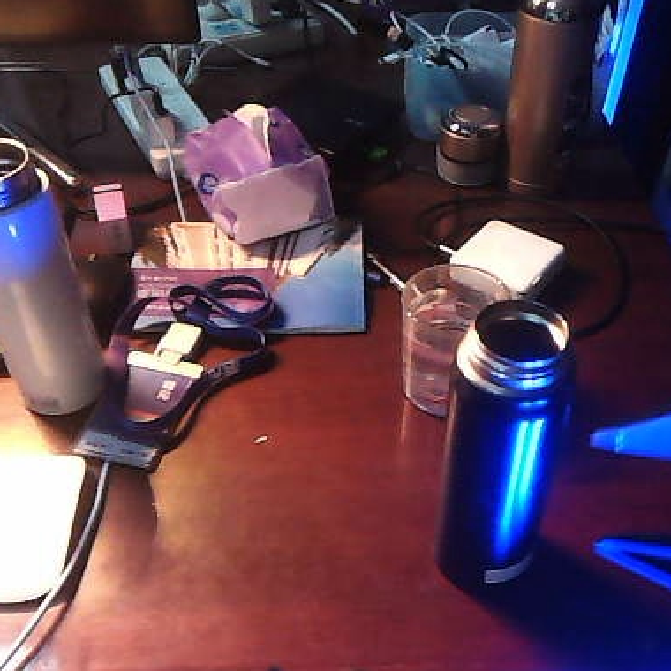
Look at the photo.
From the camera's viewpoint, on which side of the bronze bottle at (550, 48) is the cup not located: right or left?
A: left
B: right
B
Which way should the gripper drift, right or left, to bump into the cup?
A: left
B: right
B
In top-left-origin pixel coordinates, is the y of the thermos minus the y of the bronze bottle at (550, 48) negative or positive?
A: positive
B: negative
A
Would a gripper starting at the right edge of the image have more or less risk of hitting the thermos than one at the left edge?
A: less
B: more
B
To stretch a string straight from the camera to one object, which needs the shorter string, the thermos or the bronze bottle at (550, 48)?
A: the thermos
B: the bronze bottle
A
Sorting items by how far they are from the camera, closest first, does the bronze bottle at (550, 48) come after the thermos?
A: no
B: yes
B
